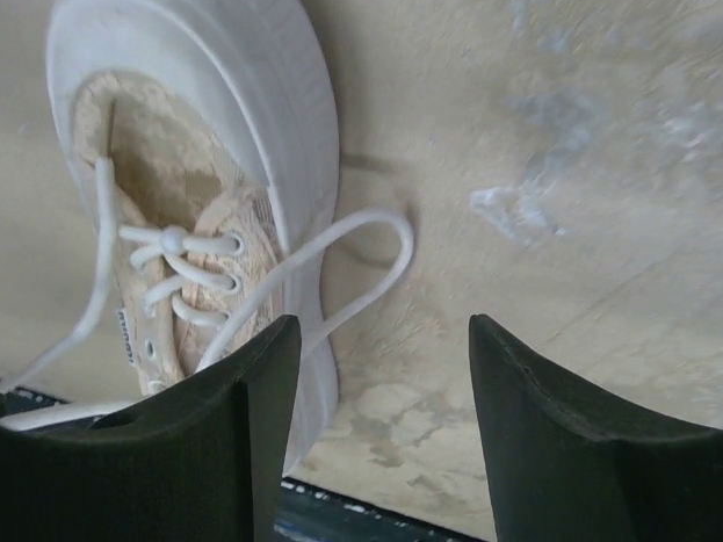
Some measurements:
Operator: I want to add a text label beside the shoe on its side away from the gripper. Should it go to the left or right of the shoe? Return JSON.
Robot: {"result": "left"}
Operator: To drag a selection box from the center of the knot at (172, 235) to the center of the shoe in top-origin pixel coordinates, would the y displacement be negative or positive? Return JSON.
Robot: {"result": "negative"}
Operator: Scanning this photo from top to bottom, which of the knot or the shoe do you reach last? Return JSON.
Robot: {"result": "the knot"}
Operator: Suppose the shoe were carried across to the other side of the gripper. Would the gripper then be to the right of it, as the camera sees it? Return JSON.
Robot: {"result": "no"}
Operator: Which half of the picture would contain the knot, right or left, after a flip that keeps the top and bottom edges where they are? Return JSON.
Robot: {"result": "right"}
